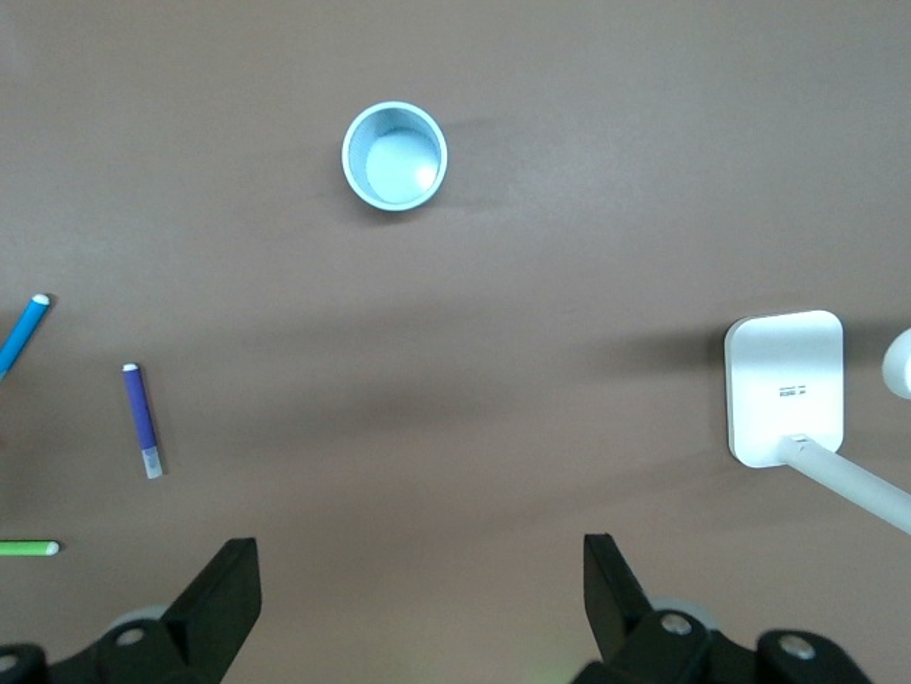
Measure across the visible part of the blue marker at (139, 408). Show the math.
True size ~ 13.4 cm
Opposite edges: (129, 363), (156, 477)
Size in pixels = sqrt((156 - 129)**2 + (477 - 363)**2) = 117 px
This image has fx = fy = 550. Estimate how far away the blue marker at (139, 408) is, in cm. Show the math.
Depth = focal length * true size / size in pixels = 550 * 13.4 / 117 = 63.0 cm
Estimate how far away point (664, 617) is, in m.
0.11
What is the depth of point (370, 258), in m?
0.58
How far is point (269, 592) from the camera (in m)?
0.66
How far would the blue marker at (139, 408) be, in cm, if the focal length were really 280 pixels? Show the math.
Depth = focal length * true size / size in pixels = 280 * 13.4 / 117 = 32.1 cm
